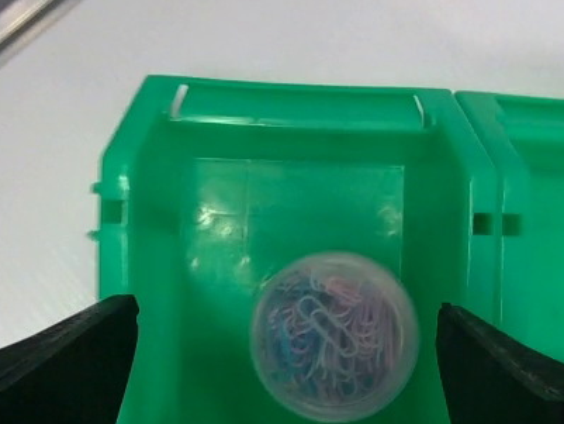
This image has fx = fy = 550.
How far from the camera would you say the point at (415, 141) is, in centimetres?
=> 21.4 cm
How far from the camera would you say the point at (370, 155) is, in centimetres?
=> 23.3 cm
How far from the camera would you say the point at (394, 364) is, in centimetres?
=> 18.7 cm
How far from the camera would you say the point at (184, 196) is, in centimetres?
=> 23.9 cm
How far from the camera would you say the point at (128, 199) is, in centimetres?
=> 17.0 cm
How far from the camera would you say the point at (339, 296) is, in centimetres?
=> 19.1 cm
